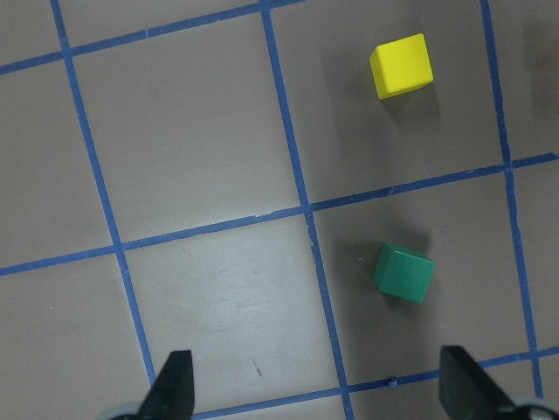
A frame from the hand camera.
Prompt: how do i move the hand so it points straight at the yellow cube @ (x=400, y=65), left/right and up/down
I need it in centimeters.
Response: 11.0 right; 18.1 up

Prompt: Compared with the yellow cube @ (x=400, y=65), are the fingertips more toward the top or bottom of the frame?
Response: bottom

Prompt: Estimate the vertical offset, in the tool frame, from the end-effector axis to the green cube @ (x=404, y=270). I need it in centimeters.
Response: 3.9 down

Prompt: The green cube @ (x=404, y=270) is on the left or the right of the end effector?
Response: right

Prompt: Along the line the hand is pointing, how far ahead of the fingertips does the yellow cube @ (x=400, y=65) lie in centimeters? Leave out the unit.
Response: 27.8

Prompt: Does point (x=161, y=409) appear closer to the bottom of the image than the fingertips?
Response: yes

